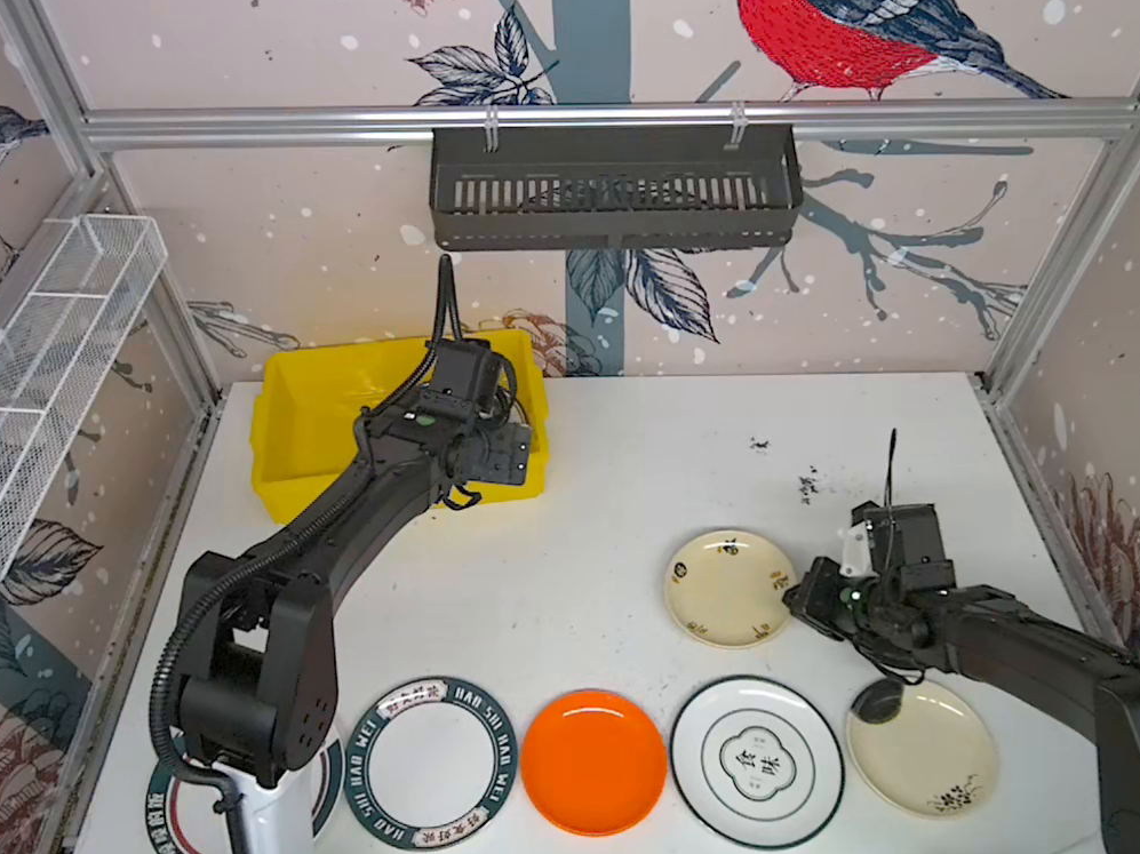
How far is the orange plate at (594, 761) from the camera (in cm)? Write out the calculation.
Edge pixels: (543, 812), (645, 710)
Real size ≈ 14.9 cm
Apparent size = √((645 − 543)² + (812 − 710)²) = 144 px
Focal length ≈ 830 px
Distance from the camera = focal length × real size ÷ apparent size = 830 × 14.9 ÷ 144 = 85.9 cm
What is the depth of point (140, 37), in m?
0.91
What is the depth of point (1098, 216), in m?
1.04
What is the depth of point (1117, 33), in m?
0.91
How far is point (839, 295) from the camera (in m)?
1.19
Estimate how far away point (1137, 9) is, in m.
0.89
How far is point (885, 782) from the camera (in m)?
0.86
